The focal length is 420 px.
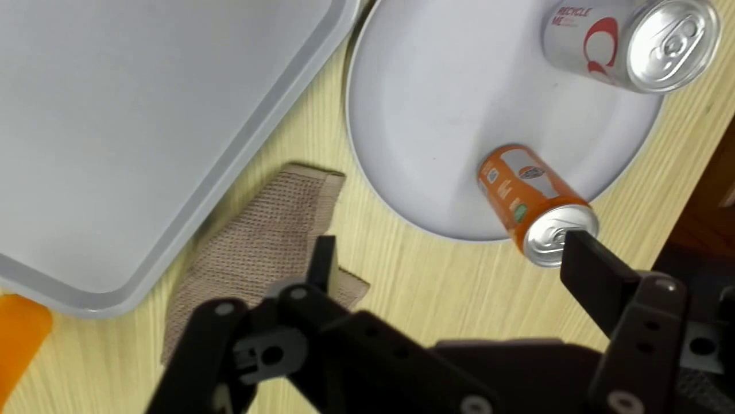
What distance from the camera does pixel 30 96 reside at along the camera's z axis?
1.042 feet

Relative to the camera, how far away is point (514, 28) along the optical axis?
1.069 feet

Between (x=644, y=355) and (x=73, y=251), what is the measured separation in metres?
0.443

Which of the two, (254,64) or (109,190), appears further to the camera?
(109,190)

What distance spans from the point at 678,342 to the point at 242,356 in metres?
0.094

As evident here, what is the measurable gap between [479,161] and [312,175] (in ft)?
0.491

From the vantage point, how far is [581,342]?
50.4 cm

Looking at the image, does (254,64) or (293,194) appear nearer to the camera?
(254,64)

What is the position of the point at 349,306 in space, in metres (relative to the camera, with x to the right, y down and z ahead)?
(-0.023, 0.107, 0.433)

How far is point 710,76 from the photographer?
363 mm

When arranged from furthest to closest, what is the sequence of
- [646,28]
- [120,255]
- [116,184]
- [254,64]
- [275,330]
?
1. [120,255]
2. [116,184]
3. [254,64]
4. [646,28]
5. [275,330]

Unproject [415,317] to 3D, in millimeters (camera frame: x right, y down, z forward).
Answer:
(48, 126, 460)

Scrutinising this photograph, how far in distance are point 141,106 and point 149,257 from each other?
0.142 metres

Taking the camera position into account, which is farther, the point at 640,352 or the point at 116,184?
the point at 116,184

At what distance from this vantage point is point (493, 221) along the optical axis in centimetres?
40.4

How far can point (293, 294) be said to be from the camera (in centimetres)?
11.2

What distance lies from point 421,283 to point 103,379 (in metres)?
0.366

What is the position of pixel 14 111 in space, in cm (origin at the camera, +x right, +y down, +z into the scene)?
(-27.4, -6.9, 32.1)

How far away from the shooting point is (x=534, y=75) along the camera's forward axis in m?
0.344

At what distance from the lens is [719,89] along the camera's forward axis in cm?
37.0

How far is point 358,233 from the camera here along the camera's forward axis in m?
0.403

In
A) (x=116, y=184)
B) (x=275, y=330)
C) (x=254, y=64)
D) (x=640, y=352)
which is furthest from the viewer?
(x=116, y=184)

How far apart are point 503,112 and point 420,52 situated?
8.9 cm
